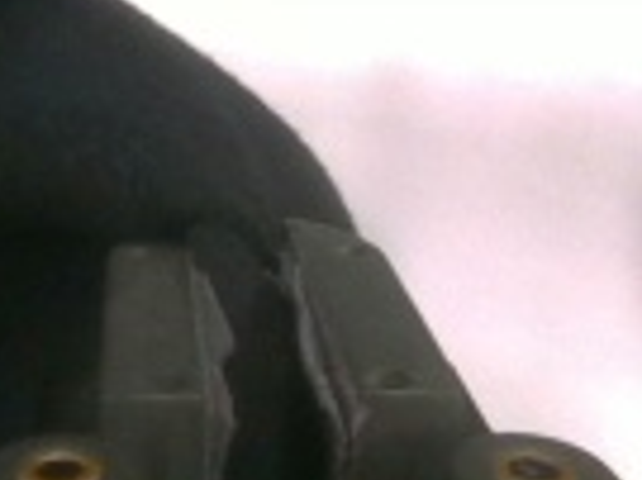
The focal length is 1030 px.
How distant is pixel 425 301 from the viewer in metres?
0.25

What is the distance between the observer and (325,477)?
83 mm

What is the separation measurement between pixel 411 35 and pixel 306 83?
0.05 metres

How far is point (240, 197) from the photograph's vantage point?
14.2cm

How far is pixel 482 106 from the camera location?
1.023ft

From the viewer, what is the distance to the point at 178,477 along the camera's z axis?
0.08 meters

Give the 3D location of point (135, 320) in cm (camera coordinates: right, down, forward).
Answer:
(-1.6, 0.7, 8.9)

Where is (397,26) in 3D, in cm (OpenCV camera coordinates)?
(2.2, -6.5, 32.4)

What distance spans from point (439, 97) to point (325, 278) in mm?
215

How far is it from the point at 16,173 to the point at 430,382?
7.8cm

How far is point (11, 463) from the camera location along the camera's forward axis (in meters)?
0.07

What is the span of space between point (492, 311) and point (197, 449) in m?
0.19

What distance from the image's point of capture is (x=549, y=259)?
27.8 cm

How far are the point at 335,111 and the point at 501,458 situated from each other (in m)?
0.22

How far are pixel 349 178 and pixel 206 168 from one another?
0.13 metres

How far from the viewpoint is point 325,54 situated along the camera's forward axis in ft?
0.99

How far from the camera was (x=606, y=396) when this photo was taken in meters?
0.25

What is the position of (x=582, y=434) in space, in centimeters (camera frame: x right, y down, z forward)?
(5.7, 4.3, 24.3)
